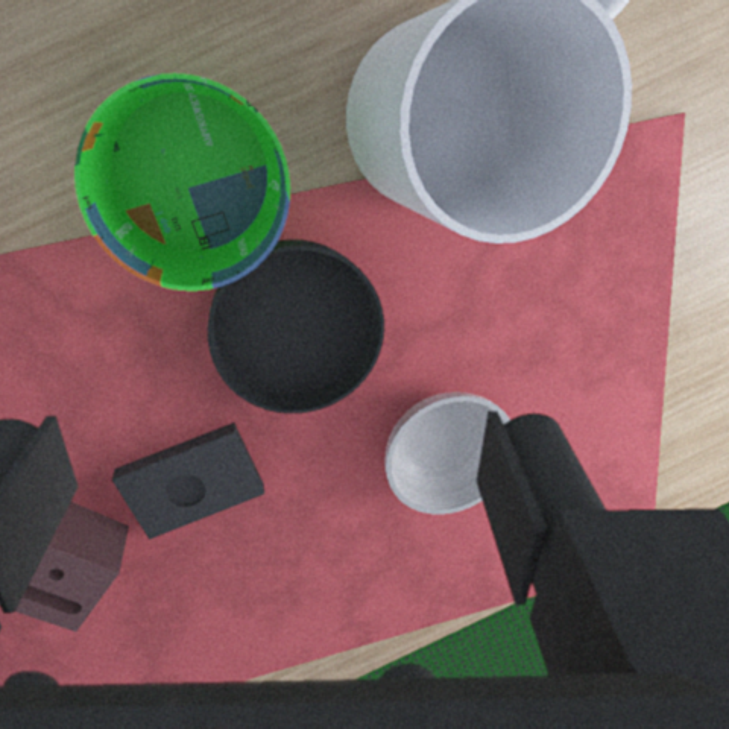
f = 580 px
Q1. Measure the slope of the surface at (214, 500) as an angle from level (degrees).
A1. 0

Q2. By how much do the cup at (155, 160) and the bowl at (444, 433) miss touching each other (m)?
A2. 0.130

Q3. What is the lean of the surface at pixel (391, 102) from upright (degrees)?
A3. 0

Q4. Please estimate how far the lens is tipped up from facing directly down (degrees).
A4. 27

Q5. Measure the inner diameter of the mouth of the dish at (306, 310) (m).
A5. 0.089

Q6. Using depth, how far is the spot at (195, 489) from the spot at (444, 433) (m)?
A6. 0.157

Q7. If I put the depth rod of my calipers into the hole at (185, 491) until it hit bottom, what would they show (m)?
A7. 0.004

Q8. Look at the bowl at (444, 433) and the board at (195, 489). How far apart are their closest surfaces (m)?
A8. 0.074

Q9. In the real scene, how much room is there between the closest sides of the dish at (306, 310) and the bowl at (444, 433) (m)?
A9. 0.034

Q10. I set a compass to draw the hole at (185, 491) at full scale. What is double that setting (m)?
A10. 0.023

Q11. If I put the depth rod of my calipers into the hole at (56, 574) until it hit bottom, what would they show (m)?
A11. 0.006

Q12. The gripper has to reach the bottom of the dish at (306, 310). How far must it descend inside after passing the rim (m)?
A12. 0.019

